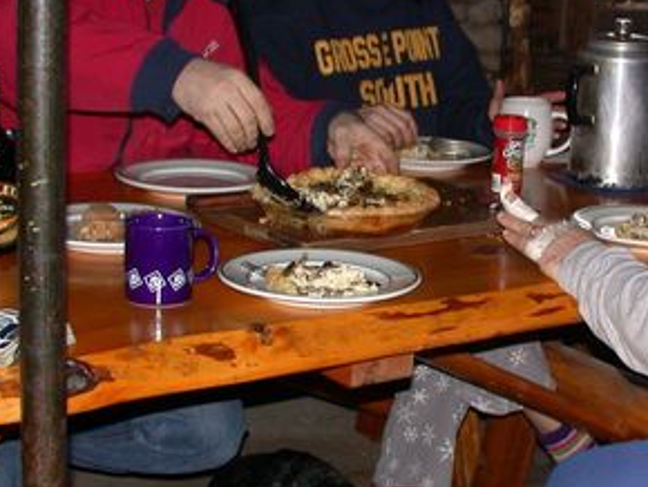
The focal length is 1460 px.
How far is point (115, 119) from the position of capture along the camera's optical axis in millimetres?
3043

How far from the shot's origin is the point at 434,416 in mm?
3357

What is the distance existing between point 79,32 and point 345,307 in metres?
0.86

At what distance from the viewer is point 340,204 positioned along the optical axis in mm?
2501

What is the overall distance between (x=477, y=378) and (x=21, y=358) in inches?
73.9

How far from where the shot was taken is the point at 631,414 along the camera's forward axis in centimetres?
301

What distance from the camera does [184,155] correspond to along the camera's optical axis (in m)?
3.19

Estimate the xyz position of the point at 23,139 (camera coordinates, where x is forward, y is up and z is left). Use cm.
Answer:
(142, 10, 28)

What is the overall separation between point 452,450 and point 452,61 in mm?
1040

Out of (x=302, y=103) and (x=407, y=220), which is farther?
(x=302, y=103)

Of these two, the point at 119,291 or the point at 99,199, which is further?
the point at 99,199

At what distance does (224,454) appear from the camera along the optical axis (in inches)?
118

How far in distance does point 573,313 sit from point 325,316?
45cm

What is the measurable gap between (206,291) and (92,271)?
0.65 ft

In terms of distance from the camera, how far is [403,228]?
246 centimetres

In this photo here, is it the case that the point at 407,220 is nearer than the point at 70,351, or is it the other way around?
the point at 70,351

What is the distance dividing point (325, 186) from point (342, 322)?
623 mm

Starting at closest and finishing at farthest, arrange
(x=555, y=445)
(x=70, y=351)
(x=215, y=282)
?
(x=70, y=351)
(x=215, y=282)
(x=555, y=445)

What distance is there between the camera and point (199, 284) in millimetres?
2162

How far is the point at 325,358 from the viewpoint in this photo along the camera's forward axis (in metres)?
2.01

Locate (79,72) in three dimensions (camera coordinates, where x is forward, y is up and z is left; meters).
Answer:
(2.58, 0.30, 0.42)

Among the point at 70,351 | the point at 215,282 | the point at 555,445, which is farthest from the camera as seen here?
the point at 555,445

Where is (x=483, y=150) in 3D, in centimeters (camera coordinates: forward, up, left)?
(319, 20, -35)
